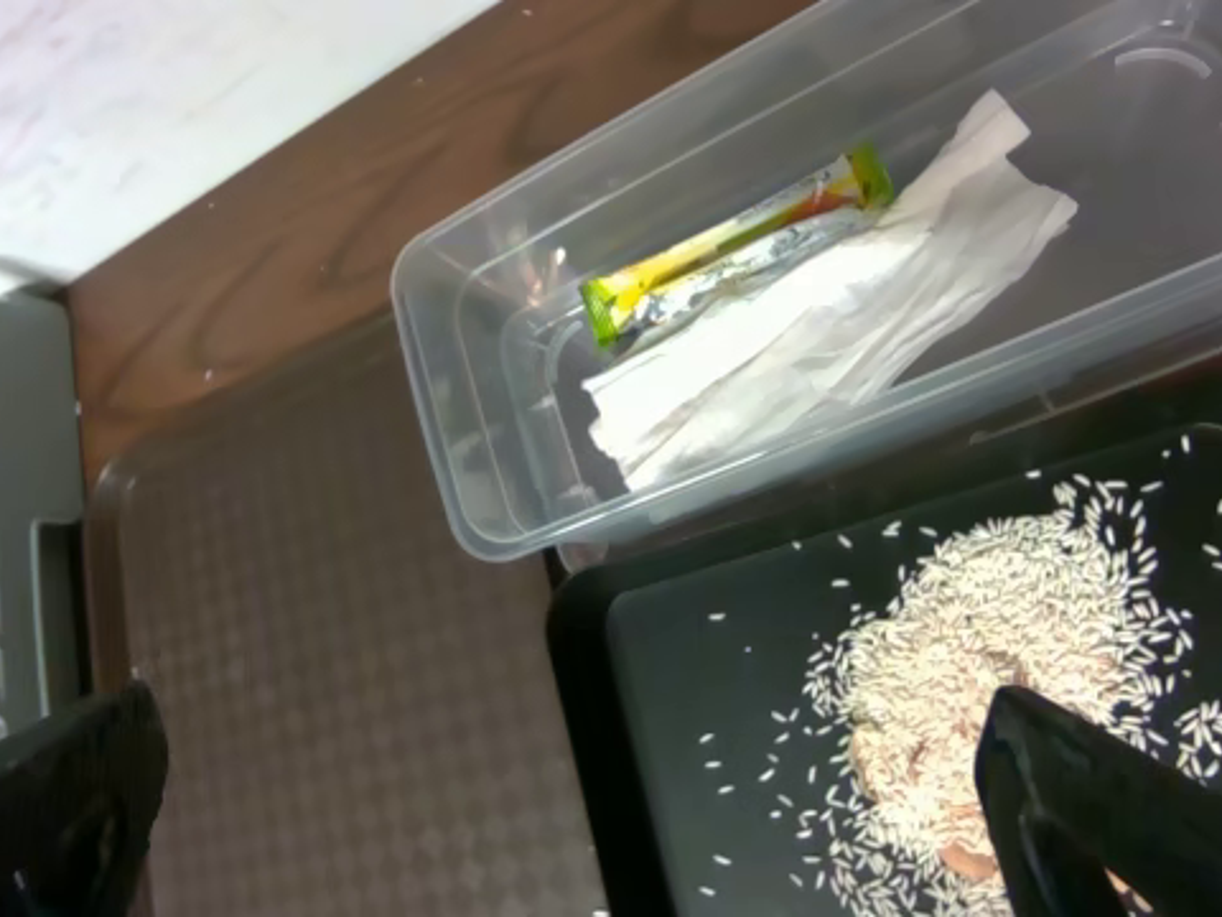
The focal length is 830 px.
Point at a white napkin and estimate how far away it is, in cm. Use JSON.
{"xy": [798, 347], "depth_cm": 34.0}
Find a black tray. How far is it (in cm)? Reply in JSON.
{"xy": [673, 676], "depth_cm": 35.3}
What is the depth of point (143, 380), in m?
0.53
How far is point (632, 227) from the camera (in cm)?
37.0
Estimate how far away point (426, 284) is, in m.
0.33
